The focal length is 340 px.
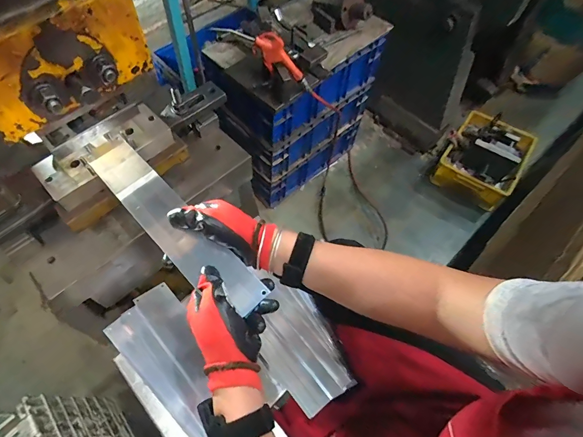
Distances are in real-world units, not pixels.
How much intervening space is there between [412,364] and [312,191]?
914mm

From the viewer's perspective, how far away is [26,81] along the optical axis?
0.285m

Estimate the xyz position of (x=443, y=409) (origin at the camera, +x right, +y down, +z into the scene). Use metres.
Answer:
(0.181, 0.230, 0.431)

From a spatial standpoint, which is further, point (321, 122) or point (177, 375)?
point (321, 122)

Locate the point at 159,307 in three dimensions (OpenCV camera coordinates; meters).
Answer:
(-0.227, 0.153, 0.574)

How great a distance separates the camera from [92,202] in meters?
0.457

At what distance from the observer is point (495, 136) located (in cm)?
121.7

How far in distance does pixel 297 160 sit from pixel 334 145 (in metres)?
0.219

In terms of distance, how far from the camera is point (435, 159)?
140.6 centimetres

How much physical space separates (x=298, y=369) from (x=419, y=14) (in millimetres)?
1222

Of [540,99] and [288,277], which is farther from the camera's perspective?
[540,99]

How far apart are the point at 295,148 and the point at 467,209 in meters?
0.669

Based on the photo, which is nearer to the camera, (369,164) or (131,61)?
(131,61)

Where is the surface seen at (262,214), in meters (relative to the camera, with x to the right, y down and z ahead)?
(-0.112, -0.015, 1.297)

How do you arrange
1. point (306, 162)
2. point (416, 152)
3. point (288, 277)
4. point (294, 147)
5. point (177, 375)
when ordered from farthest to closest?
point (416, 152) > point (306, 162) > point (294, 147) > point (177, 375) > point (288, 277)

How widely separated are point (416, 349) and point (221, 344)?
0.906ft

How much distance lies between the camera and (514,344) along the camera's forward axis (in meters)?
0.293

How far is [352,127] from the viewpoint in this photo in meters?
1.337

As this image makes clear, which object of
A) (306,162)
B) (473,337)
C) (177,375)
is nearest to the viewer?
(473,337)

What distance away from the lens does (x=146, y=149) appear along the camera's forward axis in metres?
0.512

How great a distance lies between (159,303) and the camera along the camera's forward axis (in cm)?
57.9

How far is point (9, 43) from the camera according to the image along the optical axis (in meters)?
0.261

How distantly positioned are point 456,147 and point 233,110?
32.89 inches
